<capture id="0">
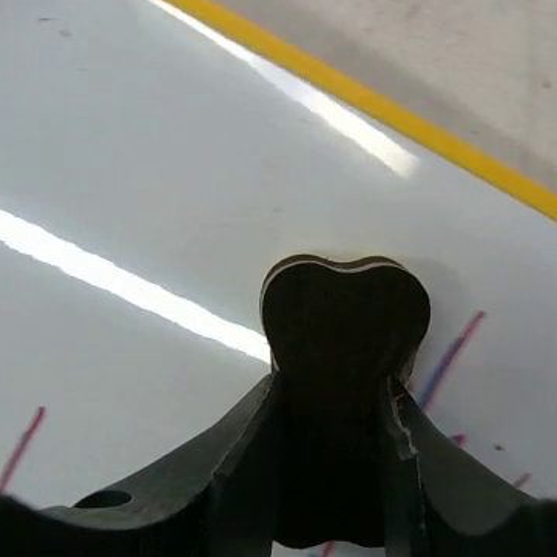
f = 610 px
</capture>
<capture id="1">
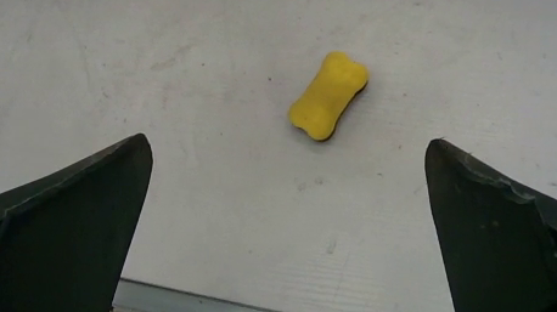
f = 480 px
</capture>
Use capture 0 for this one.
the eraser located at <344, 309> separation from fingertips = 0.023 m
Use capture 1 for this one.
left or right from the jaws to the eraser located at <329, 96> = Right
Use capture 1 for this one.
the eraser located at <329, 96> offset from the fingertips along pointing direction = 0.162 m
